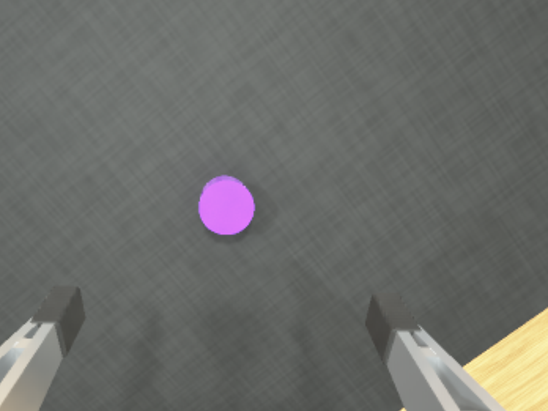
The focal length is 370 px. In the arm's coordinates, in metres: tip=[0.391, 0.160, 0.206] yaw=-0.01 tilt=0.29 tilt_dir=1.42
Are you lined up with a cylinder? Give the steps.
Cylinder: pixel (225, 205)
Where the gripper would land: (218, 221)
Error right in the image ≈ 0.004 m
Error up in the image ≈ 0.010 m
Image right, in the arm's axes = (cos(yaw), sin(yaw)) = (cos(-0.01), sin(-0.01)) = (1.000, -0.010)
Image up, in the arm's axes = (-sin(yaw), cos(yaw)) = (0.010, 1.000)
Move = error right · image right + error up · image up = 0.004 · (1.000, -0.010) + 0.010 · (0.010, 1.000) = (0.004, 0.010) m
Target = tip + move = (0.391, 0.160) + (0.004, 0.010) = (0.395, 0.170) m
Length of the move = √(0.004² + 0.010²) = 0.011 m
Lined up (within 0.02 m)? 0.011 < 0.02, so yes
